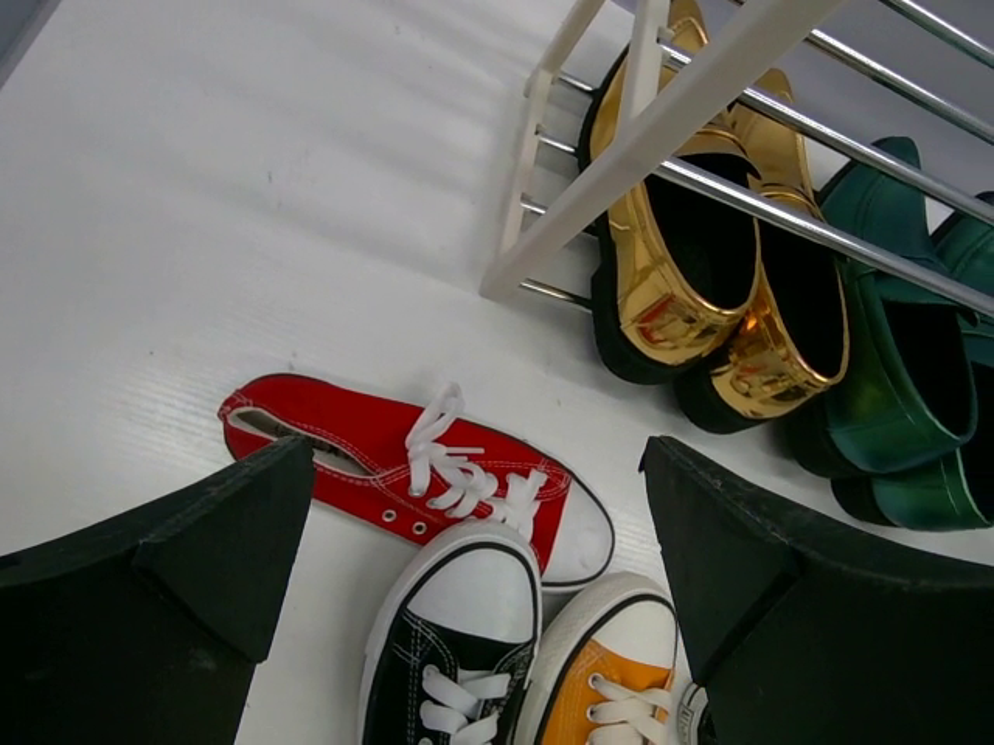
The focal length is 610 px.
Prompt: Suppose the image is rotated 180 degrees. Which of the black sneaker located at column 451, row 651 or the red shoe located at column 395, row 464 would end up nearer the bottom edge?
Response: The red shoe.

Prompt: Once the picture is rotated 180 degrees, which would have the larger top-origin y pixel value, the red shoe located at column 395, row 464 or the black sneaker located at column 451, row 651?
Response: The red shoe.

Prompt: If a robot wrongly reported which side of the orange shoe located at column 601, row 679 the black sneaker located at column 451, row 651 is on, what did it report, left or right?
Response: Right.

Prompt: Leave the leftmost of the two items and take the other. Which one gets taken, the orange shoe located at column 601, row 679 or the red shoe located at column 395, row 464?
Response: The orange shoe.

